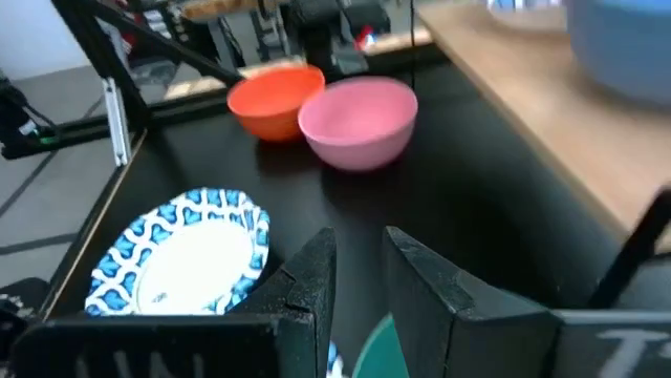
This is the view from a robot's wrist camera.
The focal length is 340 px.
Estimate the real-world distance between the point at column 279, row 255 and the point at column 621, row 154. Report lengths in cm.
30.1 cm.

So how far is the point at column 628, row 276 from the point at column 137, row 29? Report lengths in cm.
70.7 cm.

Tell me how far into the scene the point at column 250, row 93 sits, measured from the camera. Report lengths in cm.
56.9 cm.

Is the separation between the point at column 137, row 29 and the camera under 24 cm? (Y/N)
N.

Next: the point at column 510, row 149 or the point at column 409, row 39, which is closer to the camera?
The point at column 510, row 149.

